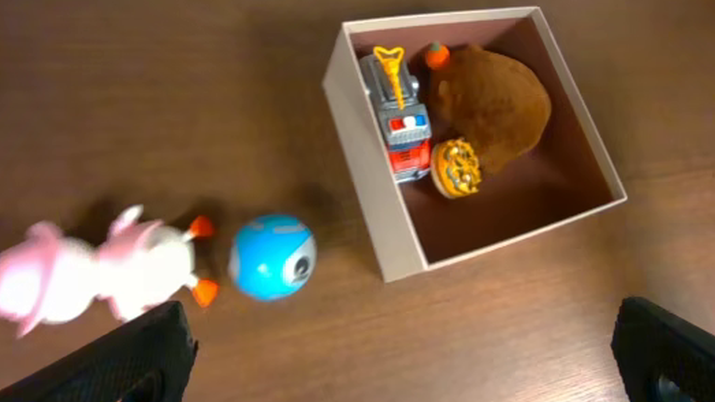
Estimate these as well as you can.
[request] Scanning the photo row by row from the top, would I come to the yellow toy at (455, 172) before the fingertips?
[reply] Yes.
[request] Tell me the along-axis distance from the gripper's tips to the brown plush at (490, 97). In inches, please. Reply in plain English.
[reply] 11.6 inches forward.
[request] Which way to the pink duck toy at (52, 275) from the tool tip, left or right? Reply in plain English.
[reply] Pretty sure it's left.
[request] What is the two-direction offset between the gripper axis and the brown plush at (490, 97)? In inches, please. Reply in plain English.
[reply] The gripper should go 2.8 inches to the right and 1.6 inches down.
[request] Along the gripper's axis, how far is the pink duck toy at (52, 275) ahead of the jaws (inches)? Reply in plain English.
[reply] About 5.2 inches.
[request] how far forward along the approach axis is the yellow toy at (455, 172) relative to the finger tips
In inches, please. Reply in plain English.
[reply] 10.6 inches.
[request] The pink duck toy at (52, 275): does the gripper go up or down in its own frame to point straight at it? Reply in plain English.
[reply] The gripper should go down.
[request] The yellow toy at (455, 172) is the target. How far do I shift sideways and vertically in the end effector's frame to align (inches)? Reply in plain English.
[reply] To center the yellow toy at (455, 172) on the tool axis, the gripper moves 1.6 inches to the right and 3.9 inches down.
